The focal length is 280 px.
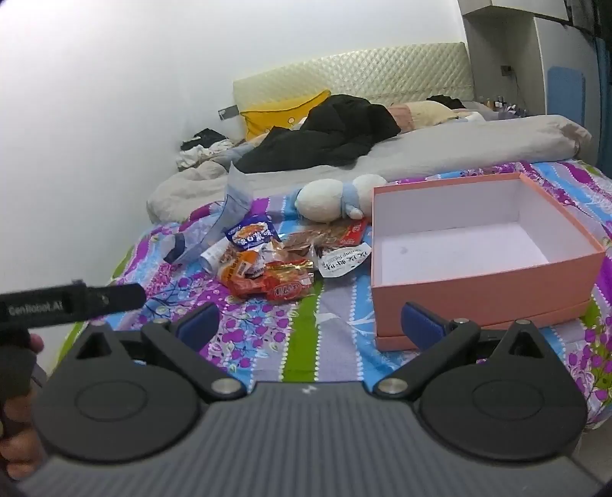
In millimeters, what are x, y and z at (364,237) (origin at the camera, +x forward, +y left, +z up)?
(617, -118, -2)

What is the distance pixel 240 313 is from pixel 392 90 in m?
1.907

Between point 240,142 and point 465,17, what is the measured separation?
205.6 cm

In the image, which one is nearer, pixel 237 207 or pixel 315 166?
pixel 237 207

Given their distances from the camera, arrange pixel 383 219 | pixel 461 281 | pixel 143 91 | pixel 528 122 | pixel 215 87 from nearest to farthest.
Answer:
1. pixel 461 281
2. pixel 383 219
3. pixel 528 122
4. pixel 143 91
5. pixel 215 87

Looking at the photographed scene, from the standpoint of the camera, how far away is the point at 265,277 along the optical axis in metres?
0.528

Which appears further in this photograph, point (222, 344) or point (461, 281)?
point (222, 344)

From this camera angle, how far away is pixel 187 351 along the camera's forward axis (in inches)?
2.71

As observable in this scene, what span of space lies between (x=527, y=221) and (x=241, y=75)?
2.174 meters

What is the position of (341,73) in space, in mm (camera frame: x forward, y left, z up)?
(1808, -221, 1173)

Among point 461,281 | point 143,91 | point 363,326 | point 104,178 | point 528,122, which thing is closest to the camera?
point 461,281

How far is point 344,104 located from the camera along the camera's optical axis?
1062 mm

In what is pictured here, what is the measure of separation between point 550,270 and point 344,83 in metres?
1.959

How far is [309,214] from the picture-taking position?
0.685 metres

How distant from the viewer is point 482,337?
0.077 meters

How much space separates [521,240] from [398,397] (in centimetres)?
58.3

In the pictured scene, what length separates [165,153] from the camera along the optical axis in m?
1.768

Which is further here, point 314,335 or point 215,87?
point 215,87

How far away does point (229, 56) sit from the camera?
6.118 feet

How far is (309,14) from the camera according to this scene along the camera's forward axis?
5.423ft

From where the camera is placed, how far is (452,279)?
281 millimetres

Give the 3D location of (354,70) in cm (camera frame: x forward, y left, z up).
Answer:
(178.5, -31.7, 119.2)

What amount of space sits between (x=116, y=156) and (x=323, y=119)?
118.1cm
